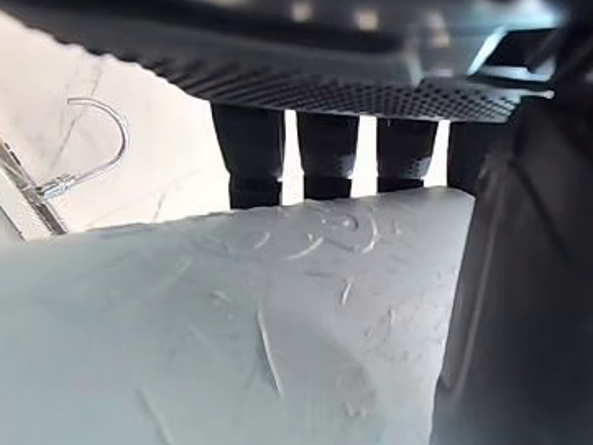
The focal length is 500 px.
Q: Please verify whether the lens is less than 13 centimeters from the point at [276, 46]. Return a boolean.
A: true
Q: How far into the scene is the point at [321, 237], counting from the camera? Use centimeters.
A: 11.1 centimeters
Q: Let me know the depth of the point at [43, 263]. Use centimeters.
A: 10.3 centimeters
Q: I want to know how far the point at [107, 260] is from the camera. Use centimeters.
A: 10.2 centimeters
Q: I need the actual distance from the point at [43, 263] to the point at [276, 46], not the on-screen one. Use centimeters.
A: 6.7 centimeters
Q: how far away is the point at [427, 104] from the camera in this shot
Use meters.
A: 0.088 meters
